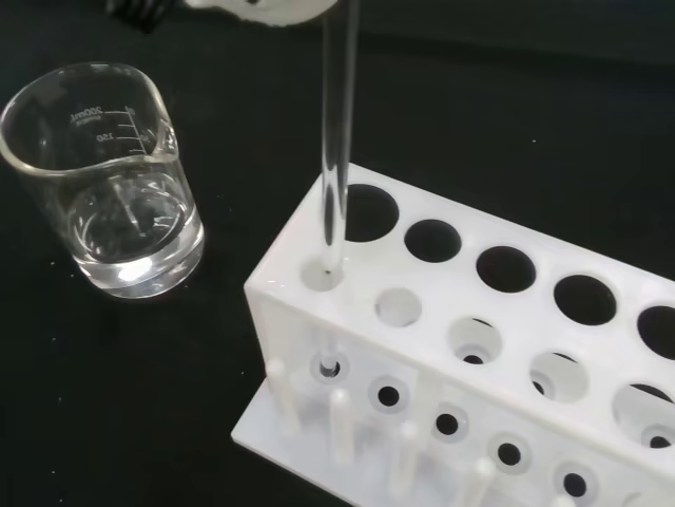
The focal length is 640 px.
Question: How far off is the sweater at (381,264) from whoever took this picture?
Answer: not in frame

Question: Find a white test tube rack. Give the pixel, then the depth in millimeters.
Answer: (497,348), 221 millimeters

